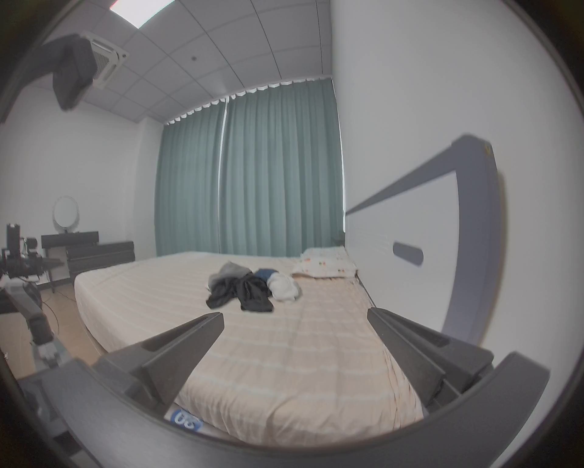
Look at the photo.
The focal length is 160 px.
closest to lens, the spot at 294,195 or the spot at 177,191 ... the spot at 294,195
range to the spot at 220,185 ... 2.1 m
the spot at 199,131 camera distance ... 2.1 m
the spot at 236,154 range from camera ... 2.0 m
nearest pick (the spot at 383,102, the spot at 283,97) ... the spot at 383,102
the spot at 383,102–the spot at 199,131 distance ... 2.9 m
